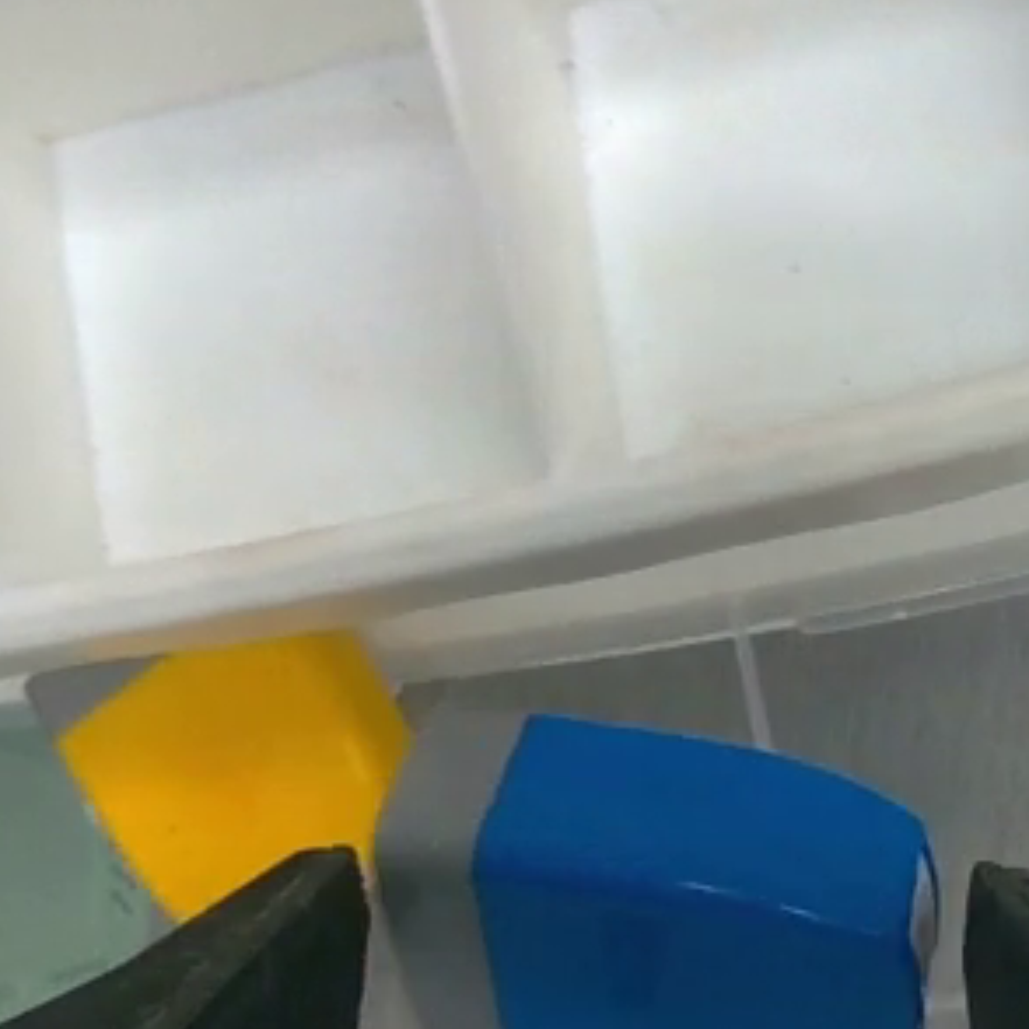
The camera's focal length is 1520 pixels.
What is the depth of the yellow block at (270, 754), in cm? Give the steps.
True span ≈ 4.7 cm
Opposite edges: (89, 806), (402, 717)
Span in pixels = sqrt((402 - 89)^2 + (806 - 717)^2) = 325 px
Distance = focal length * true span / span in pixels = 1520 * 4.7 / 325 = 22.0 cm
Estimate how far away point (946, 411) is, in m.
0.13
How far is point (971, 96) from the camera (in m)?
0.14
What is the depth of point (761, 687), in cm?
36.3
